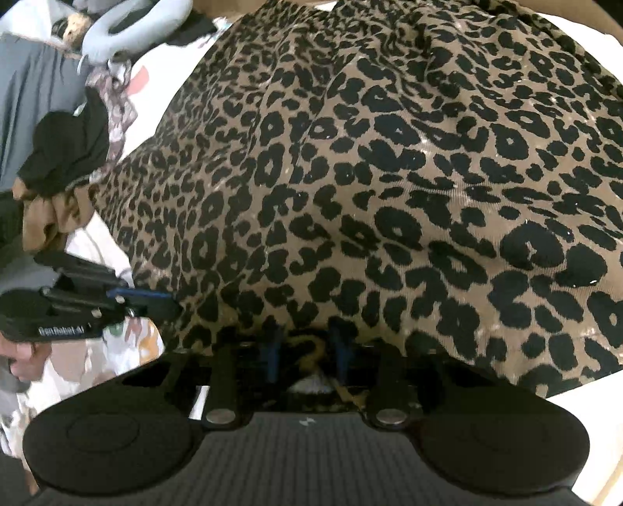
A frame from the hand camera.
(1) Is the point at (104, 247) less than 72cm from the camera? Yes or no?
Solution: Yes
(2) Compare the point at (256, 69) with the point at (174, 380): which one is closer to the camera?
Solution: The point at (174, 380)
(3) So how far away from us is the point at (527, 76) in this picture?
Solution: 13.8cm
